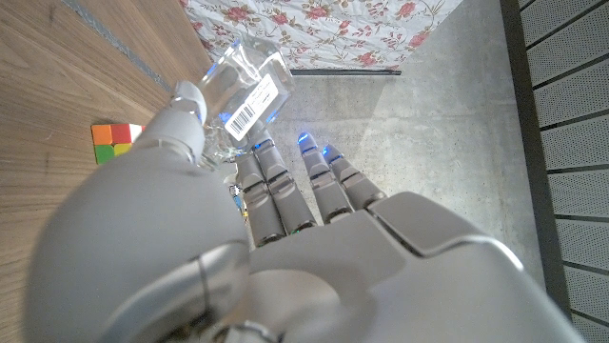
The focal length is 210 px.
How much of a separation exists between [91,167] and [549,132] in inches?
66.21

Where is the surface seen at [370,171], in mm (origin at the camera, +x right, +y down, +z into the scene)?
(350, -20, 1053)

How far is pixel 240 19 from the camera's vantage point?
2.165ft

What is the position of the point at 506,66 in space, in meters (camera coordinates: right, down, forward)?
(1.139, -0.556, 1.174)

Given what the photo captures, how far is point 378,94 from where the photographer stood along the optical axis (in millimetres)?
1094

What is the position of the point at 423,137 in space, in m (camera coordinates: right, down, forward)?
(0.641, -0.183, 1.100)

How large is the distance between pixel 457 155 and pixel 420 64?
0.48m

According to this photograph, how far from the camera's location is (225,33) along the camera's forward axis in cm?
71.1

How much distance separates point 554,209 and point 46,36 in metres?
1.74

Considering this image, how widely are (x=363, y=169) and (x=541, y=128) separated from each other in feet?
2.98

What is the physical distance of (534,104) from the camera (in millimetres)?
1087

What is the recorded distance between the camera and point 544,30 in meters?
1.05

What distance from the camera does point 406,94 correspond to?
1.11 m

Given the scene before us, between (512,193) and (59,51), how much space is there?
5.416 ft

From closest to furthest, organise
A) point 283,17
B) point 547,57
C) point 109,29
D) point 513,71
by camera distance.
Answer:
point 109,29 < point 283,17 < point 547,57 < point 513,71

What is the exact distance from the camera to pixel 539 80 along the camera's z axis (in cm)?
106.7

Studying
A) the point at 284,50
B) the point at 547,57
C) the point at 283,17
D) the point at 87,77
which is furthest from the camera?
the point at 547,57

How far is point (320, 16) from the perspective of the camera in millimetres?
669

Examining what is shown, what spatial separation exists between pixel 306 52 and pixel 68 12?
0.72 metres

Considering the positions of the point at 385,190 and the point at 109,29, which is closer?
the point at 109,29

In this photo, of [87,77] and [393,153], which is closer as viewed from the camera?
[87,77]

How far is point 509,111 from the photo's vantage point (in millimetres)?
1151

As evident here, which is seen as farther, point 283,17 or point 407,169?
point 407,169
